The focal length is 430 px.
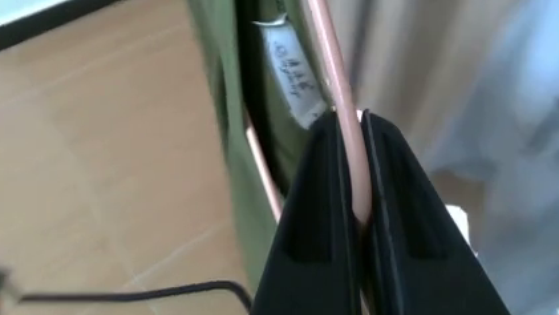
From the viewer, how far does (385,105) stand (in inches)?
46.00

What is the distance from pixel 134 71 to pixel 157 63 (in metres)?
0.082

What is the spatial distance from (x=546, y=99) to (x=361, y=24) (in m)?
0.654

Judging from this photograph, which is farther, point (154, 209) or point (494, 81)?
point (154, 209)

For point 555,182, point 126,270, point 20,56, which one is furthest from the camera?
point 20,56

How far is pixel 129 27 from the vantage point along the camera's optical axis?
168.8 cm

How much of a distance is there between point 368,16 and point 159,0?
106.6cm

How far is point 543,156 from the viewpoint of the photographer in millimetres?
417

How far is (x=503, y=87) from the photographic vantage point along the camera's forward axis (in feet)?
1.668

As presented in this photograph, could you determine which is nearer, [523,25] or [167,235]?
[523,25]

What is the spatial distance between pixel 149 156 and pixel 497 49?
3.610 feet

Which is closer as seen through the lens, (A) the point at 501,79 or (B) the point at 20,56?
(A) the point at 501,79

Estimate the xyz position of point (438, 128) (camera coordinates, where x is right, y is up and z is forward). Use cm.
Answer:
(36.5, 6.6, 95.1)

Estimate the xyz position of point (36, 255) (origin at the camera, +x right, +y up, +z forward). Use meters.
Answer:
(-0.652, -0.265, 1.225)

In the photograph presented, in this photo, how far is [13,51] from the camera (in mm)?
1666

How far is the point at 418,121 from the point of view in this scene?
3.566ft

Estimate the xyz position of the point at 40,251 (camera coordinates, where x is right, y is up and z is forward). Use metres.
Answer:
(-0.645, -0.256, 1.232)

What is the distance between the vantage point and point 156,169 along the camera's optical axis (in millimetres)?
1350

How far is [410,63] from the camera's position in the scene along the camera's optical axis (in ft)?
3.228

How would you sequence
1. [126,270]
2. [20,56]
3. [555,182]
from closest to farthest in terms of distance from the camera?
[555,182]
[126,270]
[20,56]

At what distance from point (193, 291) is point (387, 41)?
794 mm

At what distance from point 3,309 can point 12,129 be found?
0.595 metres

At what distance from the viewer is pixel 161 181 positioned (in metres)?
1.325
